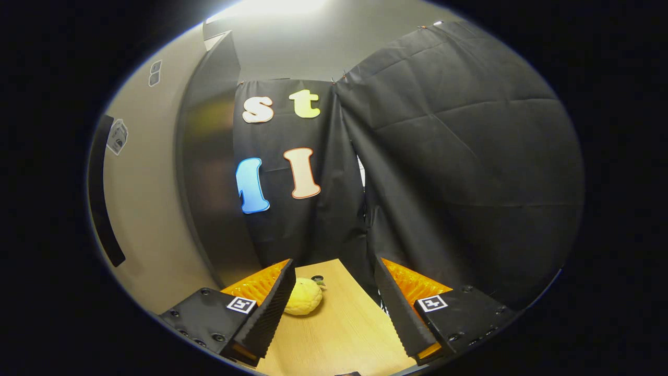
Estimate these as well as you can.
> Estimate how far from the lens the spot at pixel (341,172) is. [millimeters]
About 937 millimeters.
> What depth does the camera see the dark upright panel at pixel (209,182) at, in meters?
I'd say 0.292 meters.
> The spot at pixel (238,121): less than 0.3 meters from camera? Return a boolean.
False
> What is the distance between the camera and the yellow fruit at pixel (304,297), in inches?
The camera is 16.7 inches from the yellow fruit at pixel (304,297).
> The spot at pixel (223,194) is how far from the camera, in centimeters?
About 36.7 centimeters from the camera.
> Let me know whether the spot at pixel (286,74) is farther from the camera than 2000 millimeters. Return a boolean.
False
